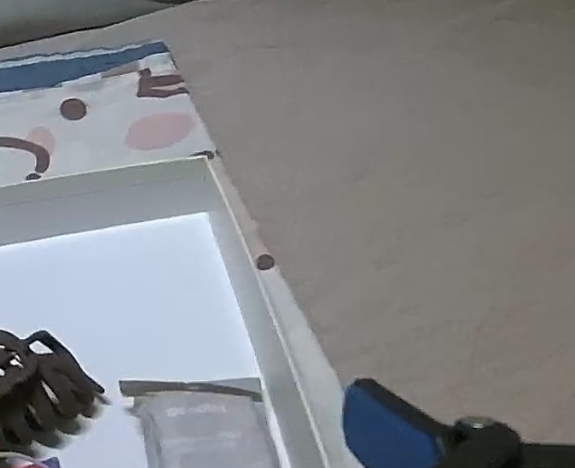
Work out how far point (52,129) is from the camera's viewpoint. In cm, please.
54.8 cm.

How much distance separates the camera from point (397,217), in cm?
52.0 cm.

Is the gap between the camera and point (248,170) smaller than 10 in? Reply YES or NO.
NO.

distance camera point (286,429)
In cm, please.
33.5 cm.

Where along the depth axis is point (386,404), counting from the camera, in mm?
116 mm.

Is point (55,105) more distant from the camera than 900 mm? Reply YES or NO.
NO.

